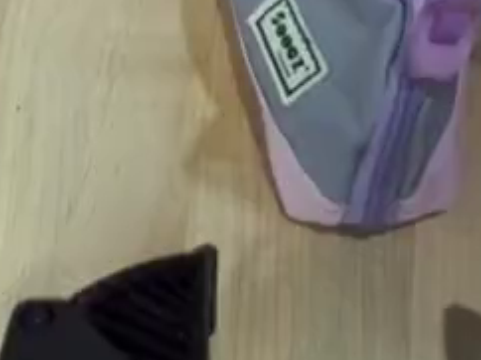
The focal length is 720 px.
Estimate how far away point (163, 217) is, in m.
0.291
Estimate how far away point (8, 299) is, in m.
0.279
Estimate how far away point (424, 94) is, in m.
0.230
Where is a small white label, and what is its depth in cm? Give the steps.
Pixel: (283, 40)
Endpoints: (263, 55), (310, 33)
Apparent span = sqrt((310 - 263)^2 + (55 - 33)^2) = 52 px
Real span ≈ 1.9 cm
Distance = focal length * real span / apparent span = 720 * 1.9 / 52 = 26.3 cm
